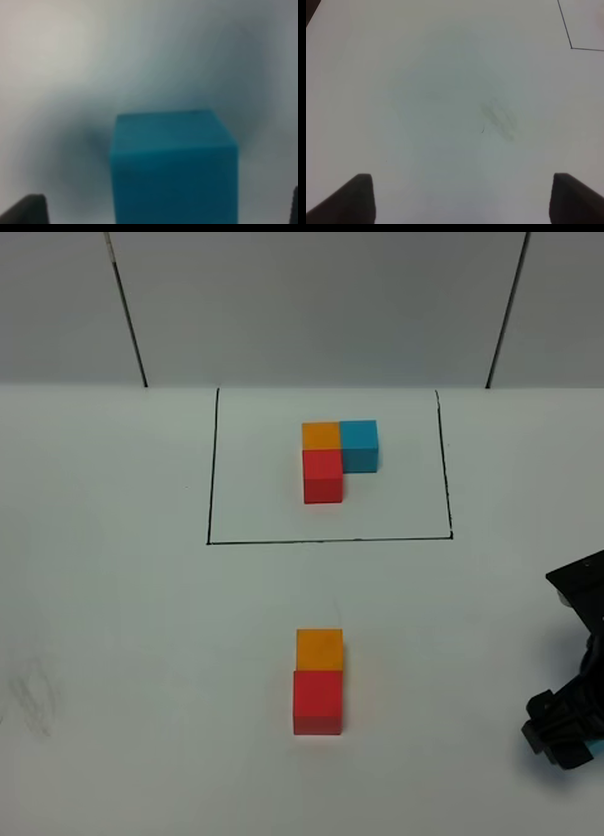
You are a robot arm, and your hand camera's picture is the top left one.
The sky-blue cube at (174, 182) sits 19mm from the gripper's fingertips.
